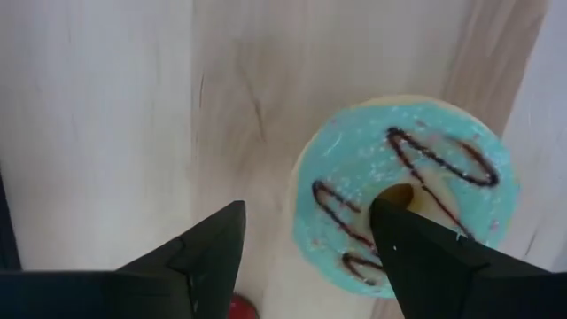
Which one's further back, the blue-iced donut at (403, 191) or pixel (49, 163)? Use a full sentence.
Between the blue-iced donut at (403, 191) and pixel (49, 163), the more distant from the lens is pixel (49, 163).
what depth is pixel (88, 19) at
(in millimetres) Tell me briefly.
Pixel (88, 19) is at a depth of 114 mm.
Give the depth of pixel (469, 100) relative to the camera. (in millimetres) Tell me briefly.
Pixel (469, 100) lies at roughly 115 mm from the camera.
